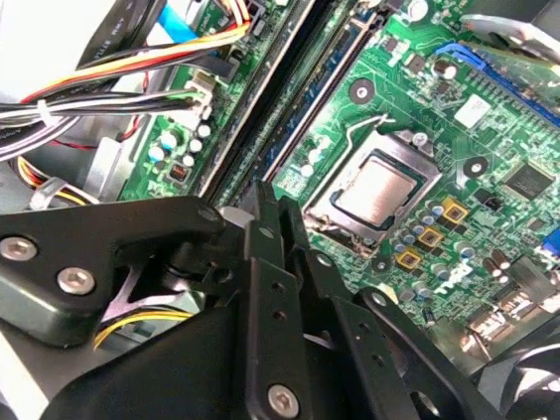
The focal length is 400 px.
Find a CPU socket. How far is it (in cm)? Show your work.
Position in the image: (379, 181)
Edges: (330, 236), (412, 143)
Apparent size = √((412 − 330)² + (236 − 143)²) = 124 px
Real size ≈ 6.6 cm
Depth = focal length × real size / apparent size = 400 × 6.6 / 124 = 21.3 cm
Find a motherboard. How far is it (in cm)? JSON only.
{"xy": [408, 131], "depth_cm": 19.2}
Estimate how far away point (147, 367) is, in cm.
6.7
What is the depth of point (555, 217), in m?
0.218
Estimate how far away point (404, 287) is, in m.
0.248
